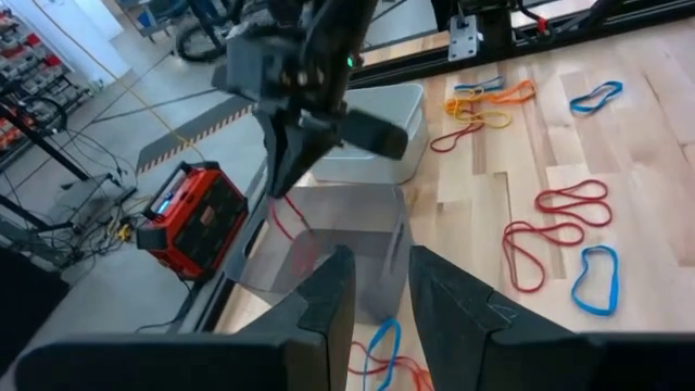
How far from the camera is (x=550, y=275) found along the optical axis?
1.122 ft

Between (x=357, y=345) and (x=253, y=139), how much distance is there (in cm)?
252.8

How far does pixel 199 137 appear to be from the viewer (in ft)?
10.24

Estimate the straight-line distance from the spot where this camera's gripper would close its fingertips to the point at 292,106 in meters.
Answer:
0.21

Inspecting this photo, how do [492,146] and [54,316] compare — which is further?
[54,316]

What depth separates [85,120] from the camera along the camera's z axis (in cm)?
480.0

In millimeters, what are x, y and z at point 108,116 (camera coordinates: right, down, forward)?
(-3195, -1081, 4589)

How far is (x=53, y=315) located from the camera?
2.10 meters

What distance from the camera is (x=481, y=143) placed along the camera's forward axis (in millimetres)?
500

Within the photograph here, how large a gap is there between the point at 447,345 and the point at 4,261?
276.8 centimetres

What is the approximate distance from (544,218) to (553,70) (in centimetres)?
29.9

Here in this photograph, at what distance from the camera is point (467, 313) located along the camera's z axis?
0.07m

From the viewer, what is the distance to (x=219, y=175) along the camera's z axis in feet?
6.01

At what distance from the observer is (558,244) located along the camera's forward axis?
1.180 ft

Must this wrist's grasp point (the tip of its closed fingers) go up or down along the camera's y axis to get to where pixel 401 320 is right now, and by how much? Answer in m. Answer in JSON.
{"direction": "down", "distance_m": 0.109}

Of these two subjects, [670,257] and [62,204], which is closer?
[670,257]

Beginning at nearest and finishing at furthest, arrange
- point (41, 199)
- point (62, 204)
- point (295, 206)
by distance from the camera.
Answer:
point (295, 206) < point (62, 204) < point (41, 199)

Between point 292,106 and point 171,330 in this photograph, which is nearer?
point 292,106

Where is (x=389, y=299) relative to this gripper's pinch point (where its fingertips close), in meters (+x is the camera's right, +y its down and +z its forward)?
(0.029, 0.081, 0.242)

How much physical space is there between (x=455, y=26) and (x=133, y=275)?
7.174 feet

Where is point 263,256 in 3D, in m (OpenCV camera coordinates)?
(-0.114, 0.076, 0.460)

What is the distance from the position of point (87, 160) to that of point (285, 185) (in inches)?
163.26

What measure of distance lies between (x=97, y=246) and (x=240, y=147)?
4.018 ft

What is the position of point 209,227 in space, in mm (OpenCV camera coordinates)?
(-710, 144, 1762)

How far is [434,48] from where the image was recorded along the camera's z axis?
2.323 feet

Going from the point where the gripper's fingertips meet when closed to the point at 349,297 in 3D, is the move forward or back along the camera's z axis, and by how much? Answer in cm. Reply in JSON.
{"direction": "back", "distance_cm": 2.7}

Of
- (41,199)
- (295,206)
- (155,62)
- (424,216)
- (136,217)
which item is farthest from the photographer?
(155,62)
